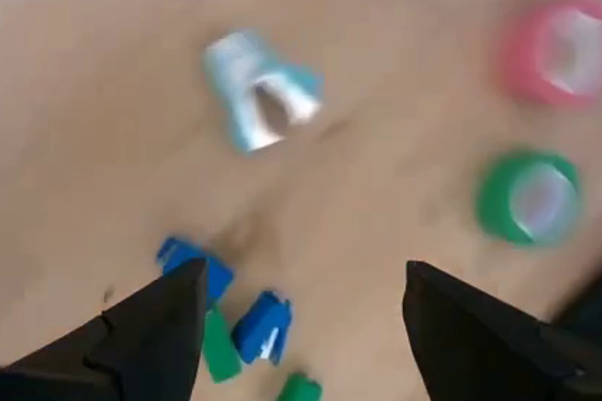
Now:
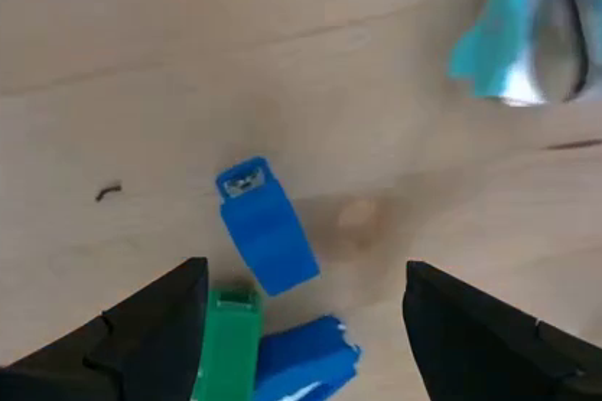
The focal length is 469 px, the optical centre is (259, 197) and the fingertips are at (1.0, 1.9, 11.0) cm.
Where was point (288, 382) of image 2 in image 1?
[258, 337]
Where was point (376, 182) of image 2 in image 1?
[240, 211]
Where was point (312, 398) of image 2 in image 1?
[279, 339]
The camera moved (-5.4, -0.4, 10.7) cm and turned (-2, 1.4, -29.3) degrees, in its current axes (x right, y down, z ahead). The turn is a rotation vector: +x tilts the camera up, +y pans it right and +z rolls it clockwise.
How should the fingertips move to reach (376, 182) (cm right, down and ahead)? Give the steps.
Match in image 1: (240, 211)
Lens distortion: small
Corrected for the turn = (240, 211) rotated by (2, -1.4, 29.3) degrees = (229, 181)
Shift in x = 229 - 376 = -147 px
Pixels from centre = 229 - 259 = -30 px
Depth = (focal length * move right - pixels from centre * move ahead) / shift = (469 * (-5.4) - (-30) * 10.7) / (-147) = (-2532.6 - (-321)) / (-147) = -2211.6 / (-147) = 15.0 cm
Right of the camera = (x - centre x) * depth / focal length = (376 - 259) * 15.0 / 469 = 3.7 cm
Down from the camera = (y - centre y) * depth / focal length = (182 - 197) * 15.0 / 469 = -0.5 cm
Offset = (right, down, depth) - fingertips = (3.7, -0.5, 15.0) - (1.0, 1.9, 11.0) = (2.7, -2.4, 4.0) cm
Would the fingertips close on that exact spot? no
